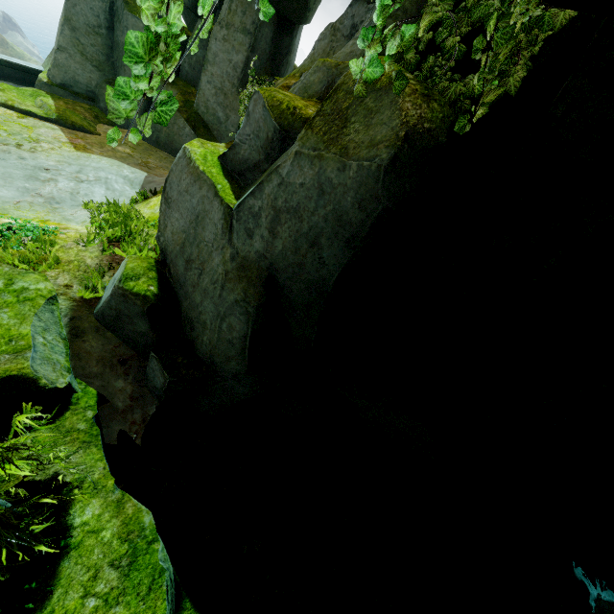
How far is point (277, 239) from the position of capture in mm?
3635

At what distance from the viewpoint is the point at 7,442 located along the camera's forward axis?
2738 mm

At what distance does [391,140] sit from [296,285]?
184 centimetres

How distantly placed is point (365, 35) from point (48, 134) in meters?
12.4

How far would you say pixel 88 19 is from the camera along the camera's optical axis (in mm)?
12289

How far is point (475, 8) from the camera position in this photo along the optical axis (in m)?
3.44

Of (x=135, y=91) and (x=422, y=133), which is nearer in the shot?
(x=135, y=91)

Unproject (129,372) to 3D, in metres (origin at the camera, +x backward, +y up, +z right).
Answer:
(-4.66, -1.00, -2.70)

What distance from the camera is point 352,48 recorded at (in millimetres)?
5793

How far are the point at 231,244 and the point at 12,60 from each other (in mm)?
18077

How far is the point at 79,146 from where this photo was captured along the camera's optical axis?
10.4 meters

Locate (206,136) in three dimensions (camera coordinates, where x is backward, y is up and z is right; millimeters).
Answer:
(-12914, 7163, -4217)

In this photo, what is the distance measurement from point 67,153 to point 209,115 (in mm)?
5702

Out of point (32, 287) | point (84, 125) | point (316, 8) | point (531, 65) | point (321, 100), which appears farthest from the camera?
point (316, 8)

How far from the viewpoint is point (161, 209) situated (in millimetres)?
4648

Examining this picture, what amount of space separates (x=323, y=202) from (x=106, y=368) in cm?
389

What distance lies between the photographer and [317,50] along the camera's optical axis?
8250 millimetres

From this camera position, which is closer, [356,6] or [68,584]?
[68,584]

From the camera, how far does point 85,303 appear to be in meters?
4.78

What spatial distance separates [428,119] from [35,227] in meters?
6.26

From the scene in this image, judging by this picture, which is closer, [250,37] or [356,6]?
[356,6]

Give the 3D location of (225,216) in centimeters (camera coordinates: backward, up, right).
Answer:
(-395, 117, -104)

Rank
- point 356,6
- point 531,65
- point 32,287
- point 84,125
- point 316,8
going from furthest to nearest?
point 316,8 > point 84,125 > point 356,6 > point 32,287 > point 531,65
